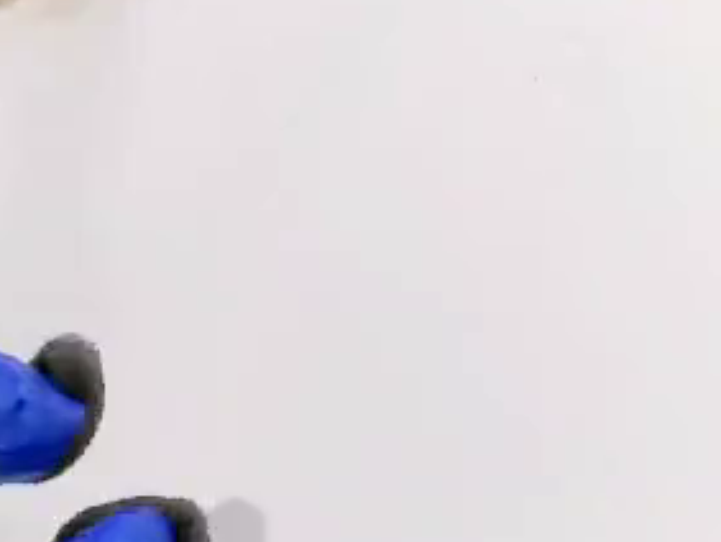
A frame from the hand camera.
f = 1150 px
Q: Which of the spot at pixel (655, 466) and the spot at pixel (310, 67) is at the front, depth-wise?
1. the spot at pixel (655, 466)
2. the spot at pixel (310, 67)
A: 1
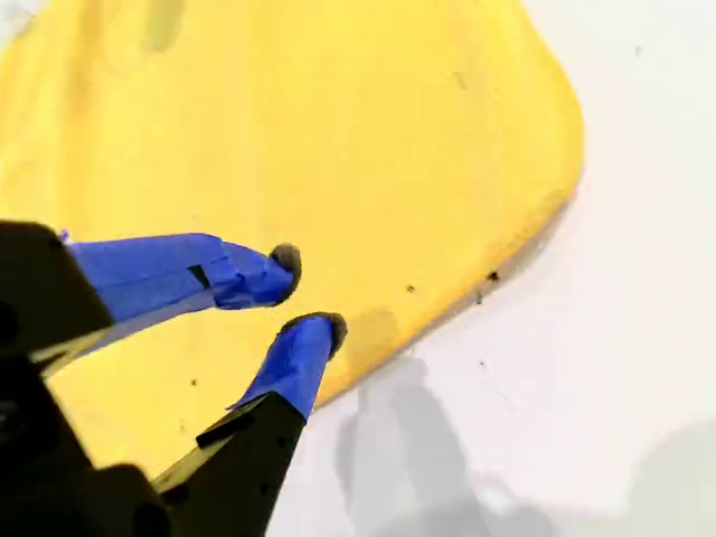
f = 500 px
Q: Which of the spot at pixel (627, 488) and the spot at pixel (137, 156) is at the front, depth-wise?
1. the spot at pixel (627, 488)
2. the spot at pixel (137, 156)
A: 1
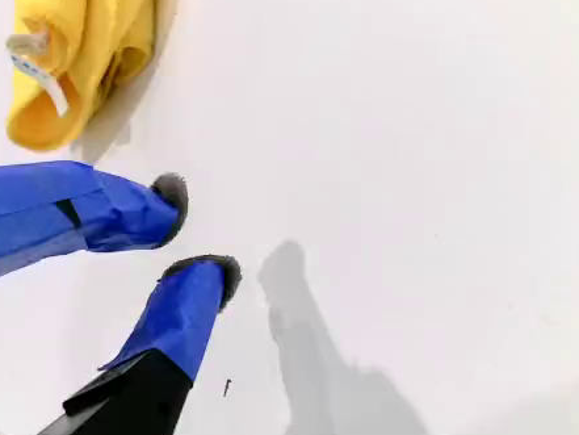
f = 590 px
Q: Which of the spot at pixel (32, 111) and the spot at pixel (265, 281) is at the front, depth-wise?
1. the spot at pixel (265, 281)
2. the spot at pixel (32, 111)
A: 1
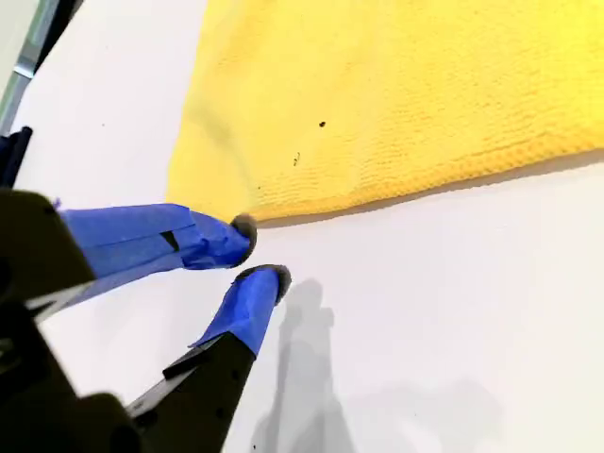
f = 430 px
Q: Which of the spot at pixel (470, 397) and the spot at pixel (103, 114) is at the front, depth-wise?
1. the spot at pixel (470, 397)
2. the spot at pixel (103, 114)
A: 1
